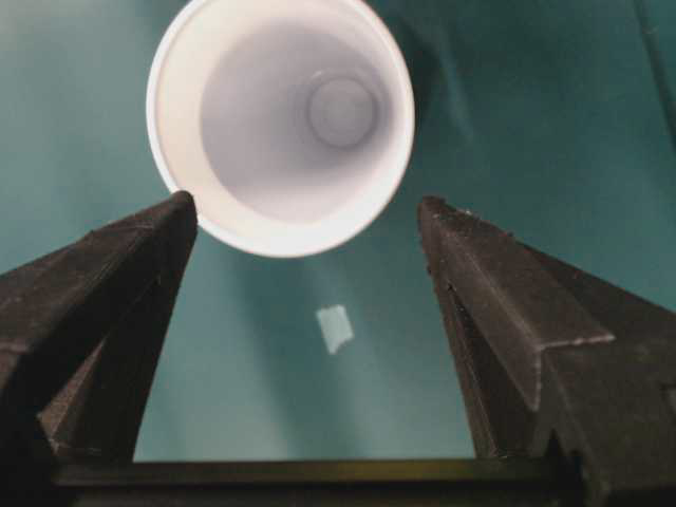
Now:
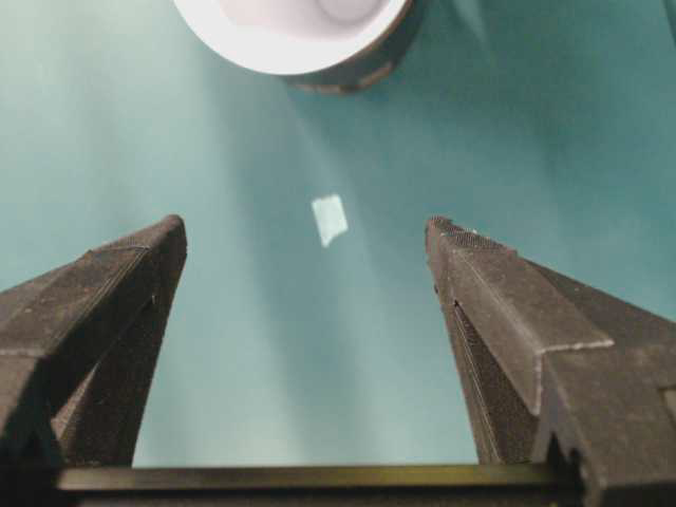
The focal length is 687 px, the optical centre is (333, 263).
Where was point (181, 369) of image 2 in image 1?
hidden
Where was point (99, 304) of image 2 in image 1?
on the gripper
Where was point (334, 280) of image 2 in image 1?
[343, 386]
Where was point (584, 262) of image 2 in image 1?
hidden
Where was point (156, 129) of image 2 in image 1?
hidden
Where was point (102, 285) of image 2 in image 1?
on the gripper
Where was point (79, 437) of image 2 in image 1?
on the gripper
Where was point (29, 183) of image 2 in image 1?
hidden
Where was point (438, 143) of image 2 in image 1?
hidden
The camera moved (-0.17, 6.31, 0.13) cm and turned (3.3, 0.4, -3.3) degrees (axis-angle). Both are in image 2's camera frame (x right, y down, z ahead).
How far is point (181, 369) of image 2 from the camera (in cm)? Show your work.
Same point in image 1: hidden, so can't triangulate
Depth by eye ≈ 30.4 cm
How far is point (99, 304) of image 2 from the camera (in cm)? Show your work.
Same point in image 1: it moves with the camera, so can't triangulate
Depth by eye ≈ 10.1 cm
